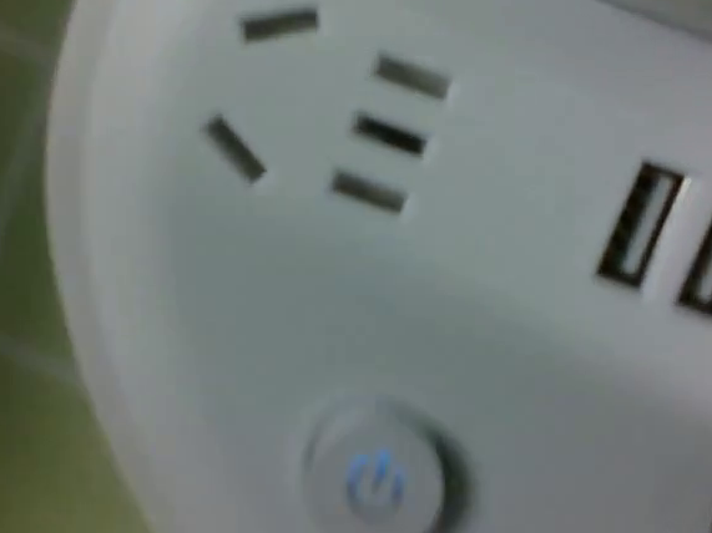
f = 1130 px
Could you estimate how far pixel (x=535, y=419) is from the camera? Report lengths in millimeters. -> approx. 120 millimeters
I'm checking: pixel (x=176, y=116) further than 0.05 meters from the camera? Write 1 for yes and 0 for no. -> 1
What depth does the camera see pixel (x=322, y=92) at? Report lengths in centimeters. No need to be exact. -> approx. 11 centimeters
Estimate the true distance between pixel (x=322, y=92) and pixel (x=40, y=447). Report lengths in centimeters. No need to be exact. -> approx. 8 centimeters
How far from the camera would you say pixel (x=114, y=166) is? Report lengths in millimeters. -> approx. 119 millimeters
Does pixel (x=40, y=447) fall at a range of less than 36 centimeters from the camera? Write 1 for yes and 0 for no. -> 1
